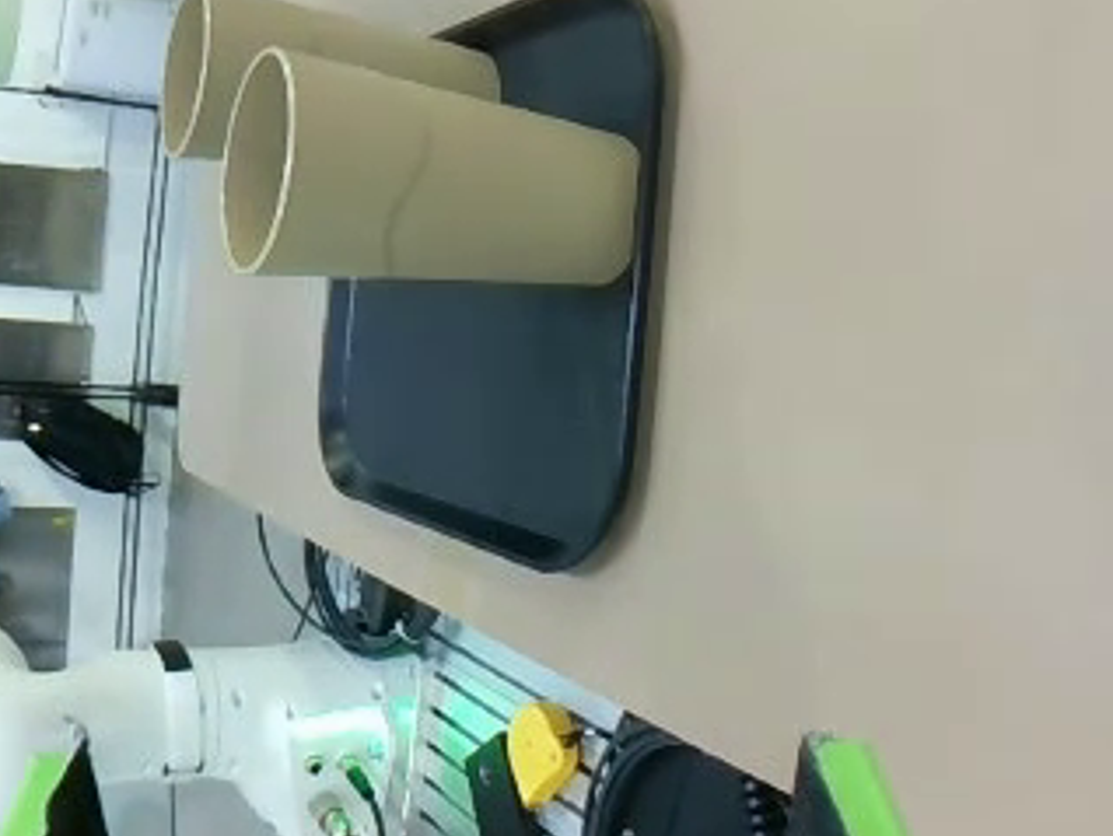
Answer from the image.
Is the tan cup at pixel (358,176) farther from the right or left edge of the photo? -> right
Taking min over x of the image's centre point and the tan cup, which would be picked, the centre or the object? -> the object
